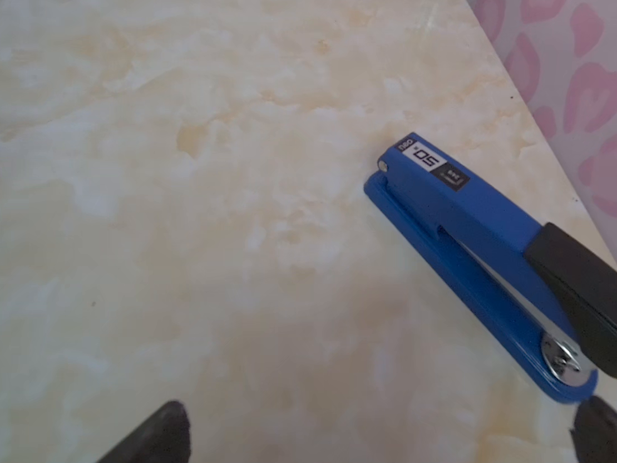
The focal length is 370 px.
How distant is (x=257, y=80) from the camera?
24.2 cm

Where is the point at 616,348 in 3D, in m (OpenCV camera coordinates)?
(0.121, 0.044, 0.128)

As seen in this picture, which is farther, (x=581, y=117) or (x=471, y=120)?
(x=581, y=117)

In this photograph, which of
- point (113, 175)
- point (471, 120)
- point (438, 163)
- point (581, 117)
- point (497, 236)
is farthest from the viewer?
point (581, 117)

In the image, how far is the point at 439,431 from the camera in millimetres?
160

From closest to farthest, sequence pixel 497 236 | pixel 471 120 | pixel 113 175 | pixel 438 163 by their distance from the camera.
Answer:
pixel 497 236 < pixel 438 163 < pixel 113 175 < pixel 471 120

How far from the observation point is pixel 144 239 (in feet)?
0.620

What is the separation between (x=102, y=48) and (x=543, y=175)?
285mm

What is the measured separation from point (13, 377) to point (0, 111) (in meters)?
0.123

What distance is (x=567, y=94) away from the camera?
28.5cm

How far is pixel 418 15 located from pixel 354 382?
0.277 metres

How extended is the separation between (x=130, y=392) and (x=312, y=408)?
0.069m

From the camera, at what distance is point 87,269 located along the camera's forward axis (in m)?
0.181

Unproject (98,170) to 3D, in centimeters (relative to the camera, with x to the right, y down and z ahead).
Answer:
(-9.8, -2.8, 20.3)

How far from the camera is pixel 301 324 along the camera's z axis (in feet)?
0.579

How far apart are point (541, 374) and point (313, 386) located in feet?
0.358

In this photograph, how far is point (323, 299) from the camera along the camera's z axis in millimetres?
183

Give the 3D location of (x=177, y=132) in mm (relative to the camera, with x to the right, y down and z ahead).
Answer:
(-68, -51, 218)

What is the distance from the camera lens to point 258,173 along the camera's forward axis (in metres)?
0.210

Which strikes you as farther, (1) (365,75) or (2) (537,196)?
(1) (365,75)

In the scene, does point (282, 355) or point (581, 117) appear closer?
point (282, 355)

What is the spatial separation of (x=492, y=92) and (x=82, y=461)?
0.986ft

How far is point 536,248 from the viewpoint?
0.144 meters
